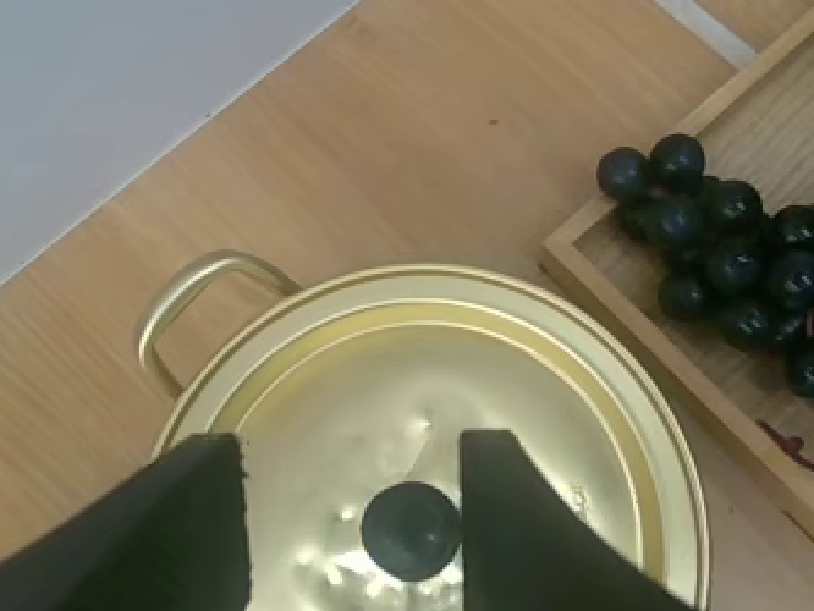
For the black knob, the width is 2.6 centimeters.
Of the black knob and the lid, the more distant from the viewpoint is the lid.
